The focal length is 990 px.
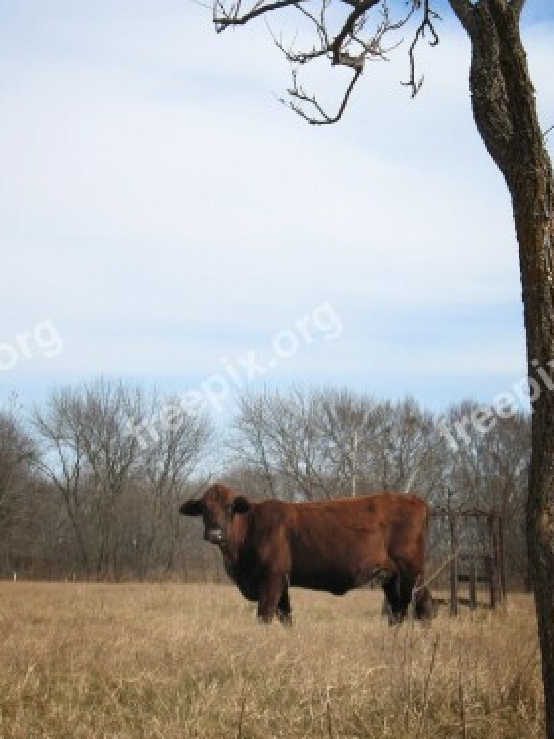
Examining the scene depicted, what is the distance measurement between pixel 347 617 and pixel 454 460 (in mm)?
22330

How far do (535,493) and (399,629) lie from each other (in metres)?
5.16

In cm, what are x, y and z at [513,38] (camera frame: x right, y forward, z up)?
(122, 526, 170)

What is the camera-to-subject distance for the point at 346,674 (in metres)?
7.34

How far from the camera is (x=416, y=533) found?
1601 cm

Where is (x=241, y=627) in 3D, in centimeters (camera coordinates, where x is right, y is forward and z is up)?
(-43, 1187, -315)

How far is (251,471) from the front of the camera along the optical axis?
36.0 m

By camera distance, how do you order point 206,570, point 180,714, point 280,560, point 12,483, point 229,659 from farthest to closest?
1. point 12,483
2. point 206,570
3. point 280,560
4. point 229,659
5. point 180,714

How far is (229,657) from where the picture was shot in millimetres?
8456

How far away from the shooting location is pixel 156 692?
6949 millimetres

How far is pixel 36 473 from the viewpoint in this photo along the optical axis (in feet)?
153

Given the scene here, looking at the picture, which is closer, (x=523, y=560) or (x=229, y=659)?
(x=229, y=659)

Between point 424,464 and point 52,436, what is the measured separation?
19042 mm

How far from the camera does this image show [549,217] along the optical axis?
17.1 ft

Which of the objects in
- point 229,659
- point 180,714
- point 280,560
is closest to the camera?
point 180,714

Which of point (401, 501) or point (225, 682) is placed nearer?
point (225, 682)

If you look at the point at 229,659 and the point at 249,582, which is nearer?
the point at 229,659

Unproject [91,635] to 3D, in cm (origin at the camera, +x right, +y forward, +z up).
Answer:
(-198, 1039, -284)

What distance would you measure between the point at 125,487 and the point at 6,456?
5863 millimetres

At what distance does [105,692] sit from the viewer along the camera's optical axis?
7.00m

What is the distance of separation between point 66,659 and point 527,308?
17.3 feet

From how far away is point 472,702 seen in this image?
6.66 metres

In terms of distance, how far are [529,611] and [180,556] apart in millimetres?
26524
